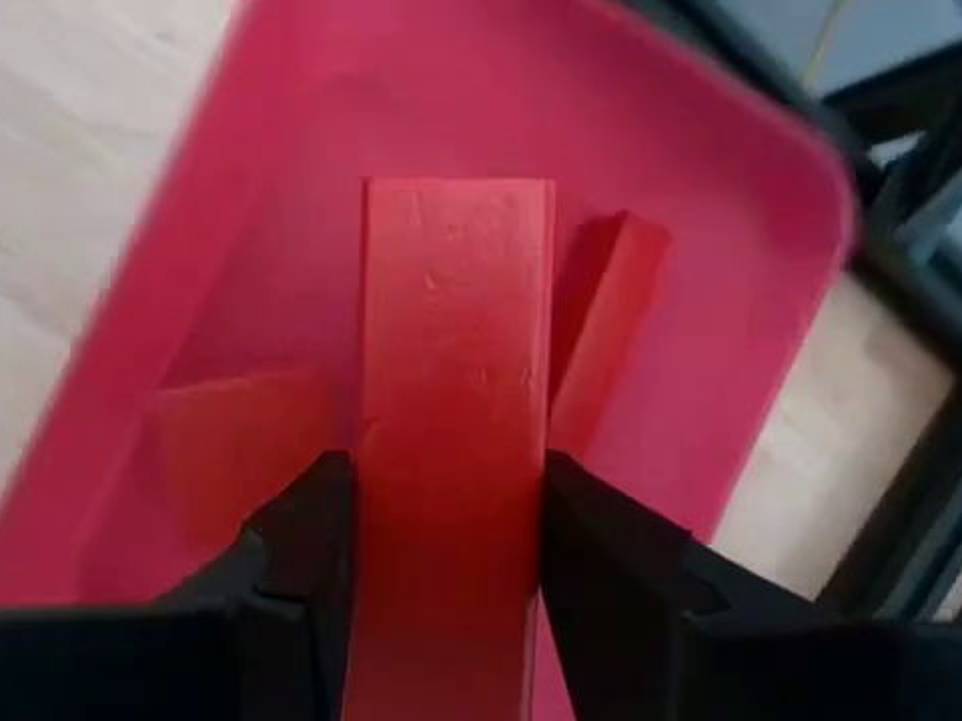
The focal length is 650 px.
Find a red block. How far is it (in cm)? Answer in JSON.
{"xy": [455, 341], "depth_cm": 8.9}
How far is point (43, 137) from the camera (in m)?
0.165
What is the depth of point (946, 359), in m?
0.222
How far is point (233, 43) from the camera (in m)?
0.173
